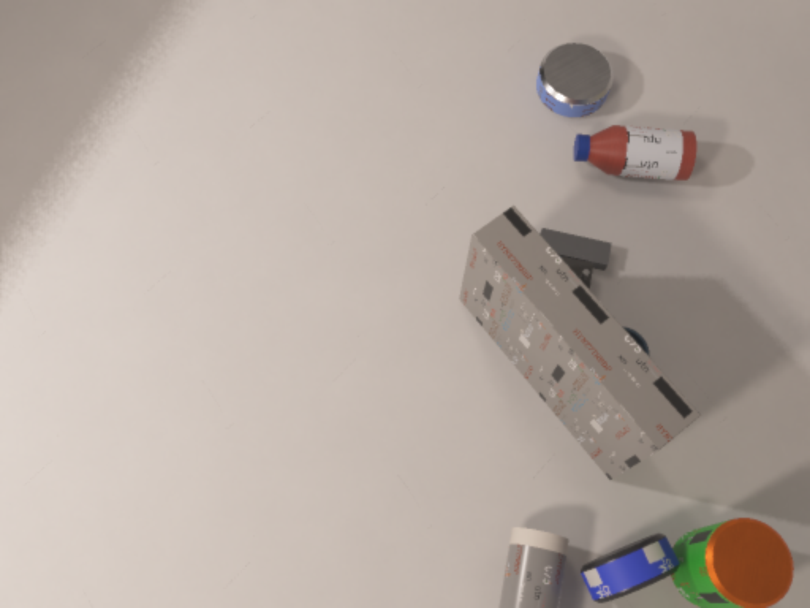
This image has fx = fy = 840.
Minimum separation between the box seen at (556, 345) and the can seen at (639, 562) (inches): 2.4
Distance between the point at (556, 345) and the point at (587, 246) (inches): 8.2
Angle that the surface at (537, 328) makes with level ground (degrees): 90
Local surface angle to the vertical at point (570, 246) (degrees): 90
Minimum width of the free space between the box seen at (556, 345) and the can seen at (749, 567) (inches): 3.2
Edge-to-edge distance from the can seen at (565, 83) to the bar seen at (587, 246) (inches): 6.0
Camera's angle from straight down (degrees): 20
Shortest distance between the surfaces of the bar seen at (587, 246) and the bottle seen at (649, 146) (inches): 3.1
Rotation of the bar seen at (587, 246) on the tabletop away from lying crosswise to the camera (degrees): 14
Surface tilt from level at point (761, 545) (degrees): 0
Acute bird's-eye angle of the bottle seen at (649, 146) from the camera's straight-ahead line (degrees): 87
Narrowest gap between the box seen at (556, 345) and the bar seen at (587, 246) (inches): 2.0
